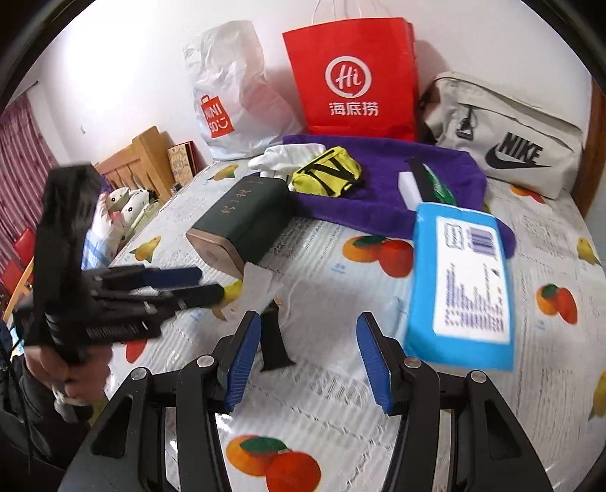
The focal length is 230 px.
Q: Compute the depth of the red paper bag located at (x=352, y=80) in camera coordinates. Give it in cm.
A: 32 centimetres
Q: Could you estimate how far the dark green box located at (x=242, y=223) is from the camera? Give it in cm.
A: 24 centimetres
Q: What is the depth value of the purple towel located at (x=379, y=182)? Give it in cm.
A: 34 centimetres
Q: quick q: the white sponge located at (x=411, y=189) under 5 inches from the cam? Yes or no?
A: no
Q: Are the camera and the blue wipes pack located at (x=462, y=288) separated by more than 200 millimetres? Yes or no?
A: no
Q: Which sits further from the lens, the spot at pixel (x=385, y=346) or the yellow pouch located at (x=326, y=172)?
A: the yellow pouch located at (x=326, y=172)
